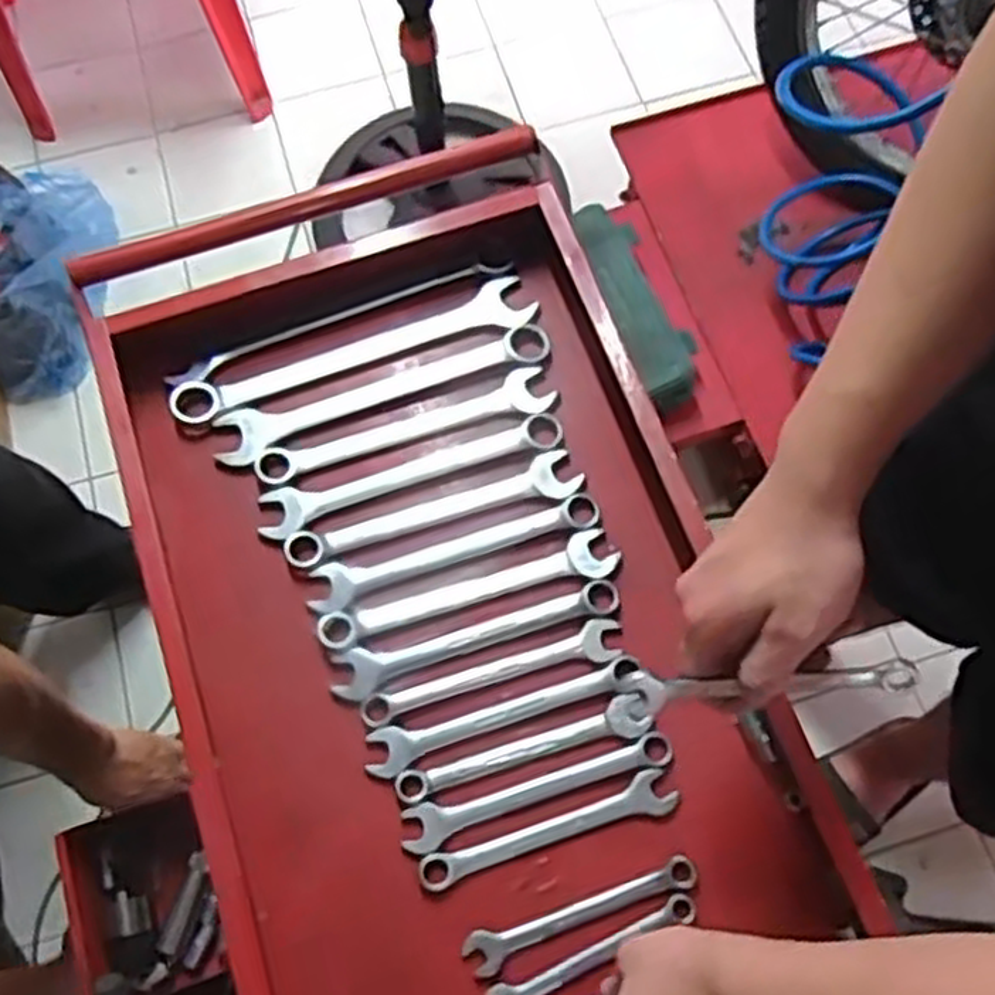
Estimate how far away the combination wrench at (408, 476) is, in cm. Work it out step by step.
Opposite edges: (259, 529), (561, 428)
Real span across the view ≈ 22.9 cm
Apparent span = √((561 - 259)² + (529 - 428)²) = 318 px
Focal length ≈ 970 px
Depth = focal length · real span / apparent span = 970 · 22.9 / 318 = 69.9 cm
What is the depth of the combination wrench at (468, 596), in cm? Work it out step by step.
Opposite edges: (316, 634), (619, 552)
Real span across the view ≈ 21.4 cm
Apparent span = √((619 - 316)² + (634 - 552)²) = 314 px
Depth = focal length · real span / apparent span = 970 · 21.4 / 314 = 66.1 cm
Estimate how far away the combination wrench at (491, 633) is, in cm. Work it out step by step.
Opposite edges: (336, 685), (613, 611)
Real span across the view ≈ 19.3 cm
Apparent span = √((613 - 336)² + (685 - 611)²) = 287 px
Depth = focal length · real span / apparent span = 970 · 19.3 / 287 = 65.2 cm
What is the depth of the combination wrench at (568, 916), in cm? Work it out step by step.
Opposite edges: (462, 958), (687, 859)
Real span across the view ≈ 14.8 cm
Apparent span = √((687 - 462)² + (958 - 859)²) = 246 px
Depth = focal length · real span / apparent span = 970 · 14.8 / 246 = 58.4 cm
